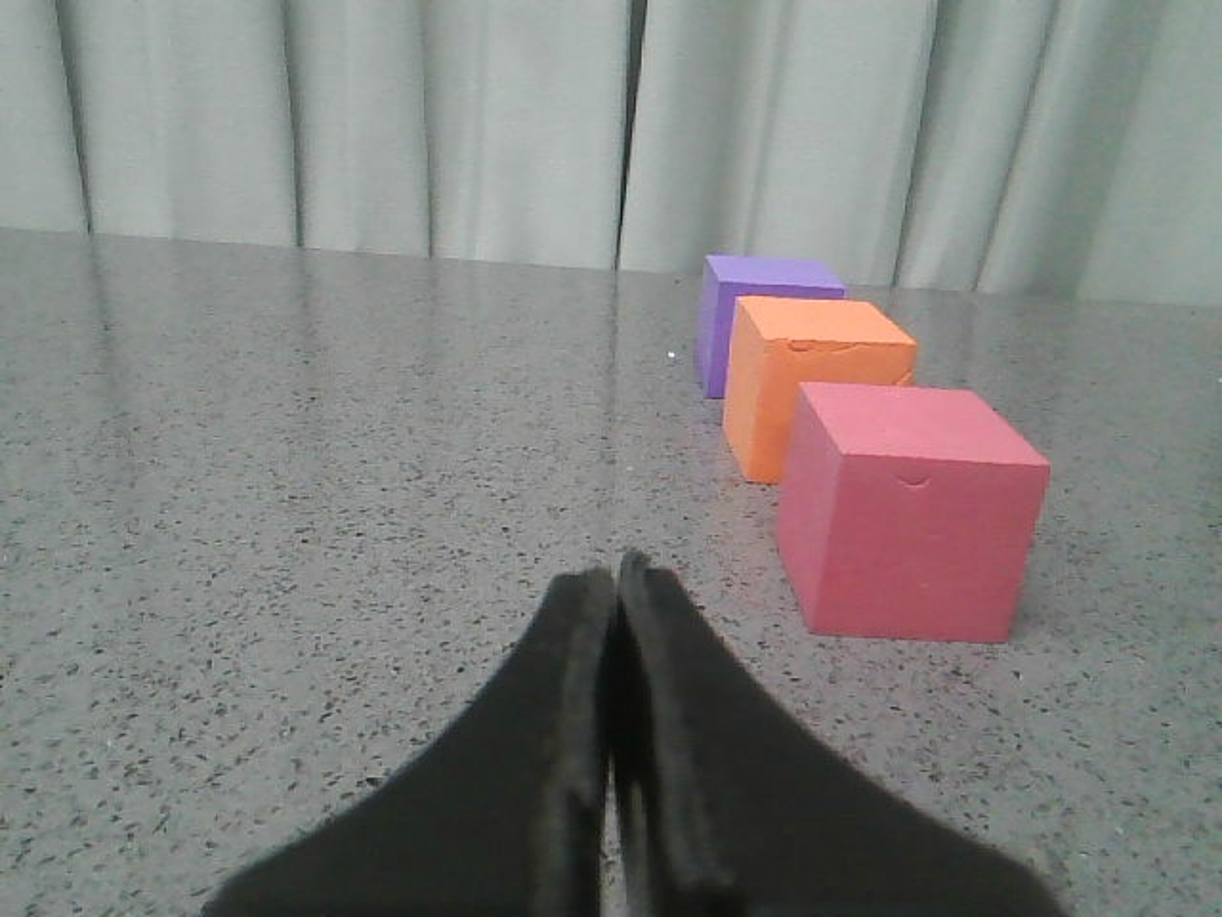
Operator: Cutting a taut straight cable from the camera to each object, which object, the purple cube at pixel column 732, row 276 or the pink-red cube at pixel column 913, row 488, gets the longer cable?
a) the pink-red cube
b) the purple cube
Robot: b
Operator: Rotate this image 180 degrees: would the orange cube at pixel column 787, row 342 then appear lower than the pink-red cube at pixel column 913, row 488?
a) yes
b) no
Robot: a
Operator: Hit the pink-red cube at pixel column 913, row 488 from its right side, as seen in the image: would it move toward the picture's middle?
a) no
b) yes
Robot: b
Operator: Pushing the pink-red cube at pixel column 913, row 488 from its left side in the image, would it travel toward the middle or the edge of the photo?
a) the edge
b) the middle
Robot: a
